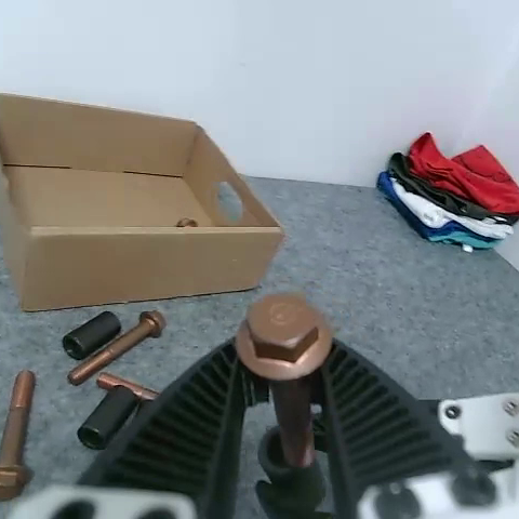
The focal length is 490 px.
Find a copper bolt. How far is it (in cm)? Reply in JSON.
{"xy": [152, 323], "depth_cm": 34.5}
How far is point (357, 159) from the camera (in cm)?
70.7
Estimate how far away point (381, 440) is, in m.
0.084
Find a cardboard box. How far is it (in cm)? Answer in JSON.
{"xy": [94, 184], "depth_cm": 46.3}
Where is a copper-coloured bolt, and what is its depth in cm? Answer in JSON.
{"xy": [106, 381], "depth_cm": 30.2}
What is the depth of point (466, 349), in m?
0.508
